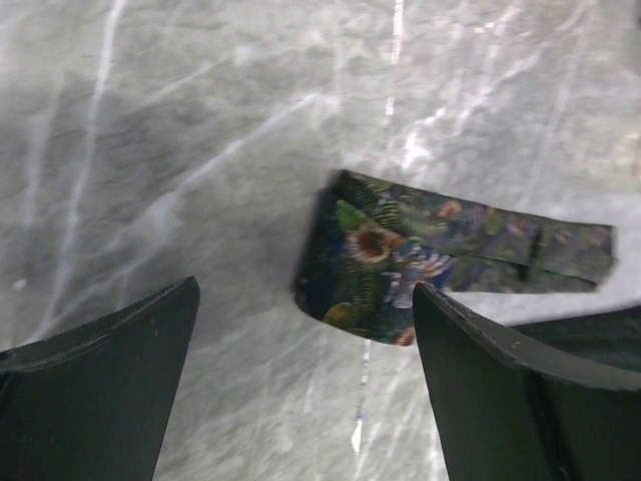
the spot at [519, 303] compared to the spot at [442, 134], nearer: The spot at [442, 134]
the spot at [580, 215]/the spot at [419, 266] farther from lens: The spot at [580, 215]
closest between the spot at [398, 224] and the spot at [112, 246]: The spot at [112, 246]
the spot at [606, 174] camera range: 40.3 cm
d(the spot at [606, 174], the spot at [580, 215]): 6.2 cm
